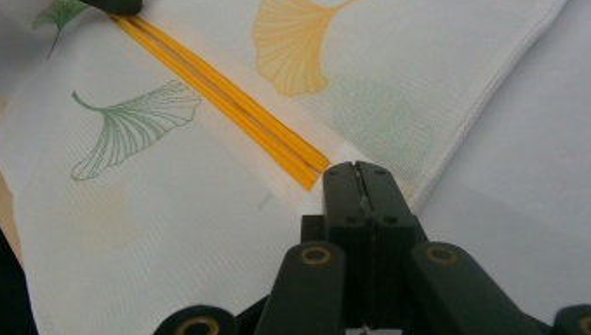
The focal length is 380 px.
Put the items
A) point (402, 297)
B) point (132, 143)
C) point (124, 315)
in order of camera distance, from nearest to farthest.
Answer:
point (402, 297) → point (124, 315) → point (132, 143)

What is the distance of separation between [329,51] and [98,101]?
108 millimetres

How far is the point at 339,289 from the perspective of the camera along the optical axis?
5.7cm

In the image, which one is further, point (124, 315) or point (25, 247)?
point (25, 247)

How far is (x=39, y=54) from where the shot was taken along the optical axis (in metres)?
0.222

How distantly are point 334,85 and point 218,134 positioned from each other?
42mm

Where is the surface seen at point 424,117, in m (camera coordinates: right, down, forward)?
(0.037, -0.014, 0.106)

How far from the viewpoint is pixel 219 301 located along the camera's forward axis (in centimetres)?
10.1

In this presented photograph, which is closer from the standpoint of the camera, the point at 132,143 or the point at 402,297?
the point at 402,297

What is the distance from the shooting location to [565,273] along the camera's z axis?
0.083m

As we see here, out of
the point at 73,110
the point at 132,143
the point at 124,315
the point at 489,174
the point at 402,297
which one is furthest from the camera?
the point at 73,110

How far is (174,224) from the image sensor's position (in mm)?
119

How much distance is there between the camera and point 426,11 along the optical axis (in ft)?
0.406

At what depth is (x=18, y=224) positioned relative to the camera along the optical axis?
0.169 m

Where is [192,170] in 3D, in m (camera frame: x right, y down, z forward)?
(-0.033, 0.001, 0.126)

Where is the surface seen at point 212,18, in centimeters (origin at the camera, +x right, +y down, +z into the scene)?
(-3.6, -6.6, 16.9)

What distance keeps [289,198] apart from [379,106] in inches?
1.54

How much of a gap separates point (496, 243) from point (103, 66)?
186mm

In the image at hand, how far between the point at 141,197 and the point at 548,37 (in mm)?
135

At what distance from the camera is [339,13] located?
13.9 centimetres

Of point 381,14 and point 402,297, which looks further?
point 381,14

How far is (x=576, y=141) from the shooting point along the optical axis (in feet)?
0.279

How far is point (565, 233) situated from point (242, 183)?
86mm
